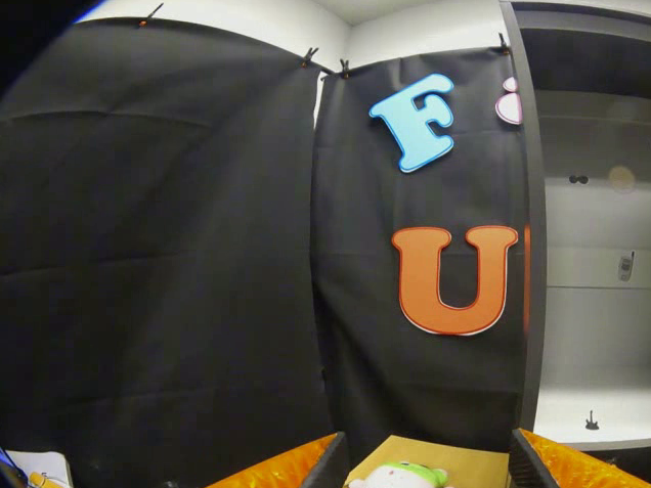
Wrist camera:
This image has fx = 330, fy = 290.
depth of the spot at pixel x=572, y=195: 405 mm
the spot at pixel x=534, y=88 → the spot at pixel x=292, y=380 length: 947 mm
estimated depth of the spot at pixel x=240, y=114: 815 mm
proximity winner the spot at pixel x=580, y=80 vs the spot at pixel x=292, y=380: The spot at pixel x=580, y=80
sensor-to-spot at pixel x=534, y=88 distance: 448 mm
